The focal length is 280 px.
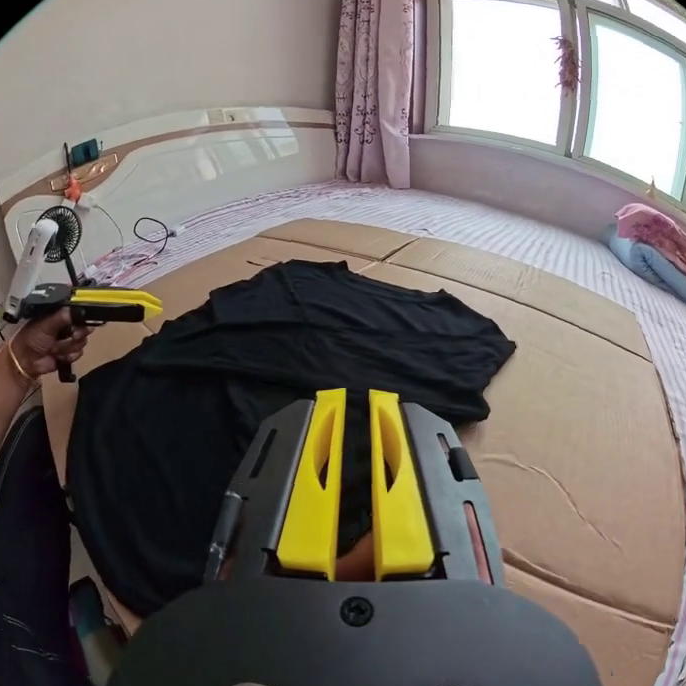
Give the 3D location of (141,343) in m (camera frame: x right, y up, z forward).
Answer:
(-0.498, 0.019, 0.602)

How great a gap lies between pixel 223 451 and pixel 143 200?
6.237 ft

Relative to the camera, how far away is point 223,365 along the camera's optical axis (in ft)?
1.659

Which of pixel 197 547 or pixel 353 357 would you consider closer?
pixel 197 547

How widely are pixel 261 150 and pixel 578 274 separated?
2295 millimetres

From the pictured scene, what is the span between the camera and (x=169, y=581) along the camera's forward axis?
0.722 feet

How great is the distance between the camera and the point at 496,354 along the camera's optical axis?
1.689 ft

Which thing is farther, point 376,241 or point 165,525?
point 376,241

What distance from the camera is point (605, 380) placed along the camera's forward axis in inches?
18.70

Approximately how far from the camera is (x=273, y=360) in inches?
20.59

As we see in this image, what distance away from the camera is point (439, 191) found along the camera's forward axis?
2375mm

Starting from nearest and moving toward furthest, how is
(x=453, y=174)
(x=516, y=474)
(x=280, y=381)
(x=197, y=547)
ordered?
(x=197, y=547) < (x=516, y=474) < (x=280, y=381) < (x=453, y=174)

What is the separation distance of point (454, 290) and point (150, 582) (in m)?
0.920

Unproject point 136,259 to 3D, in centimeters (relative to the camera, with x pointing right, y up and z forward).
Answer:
(-113.0, 50.7, 130.8)

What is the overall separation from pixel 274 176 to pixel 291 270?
1.754 metres

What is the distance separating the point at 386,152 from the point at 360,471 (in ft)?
9.204

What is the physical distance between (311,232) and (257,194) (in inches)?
46.63

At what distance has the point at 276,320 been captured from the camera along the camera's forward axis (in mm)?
642

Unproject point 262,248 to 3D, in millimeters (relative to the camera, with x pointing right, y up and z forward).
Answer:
(-334, 402, 1140)

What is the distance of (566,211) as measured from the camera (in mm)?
1791

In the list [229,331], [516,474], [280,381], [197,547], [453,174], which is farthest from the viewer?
[453,174]

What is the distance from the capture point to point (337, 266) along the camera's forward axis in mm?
888
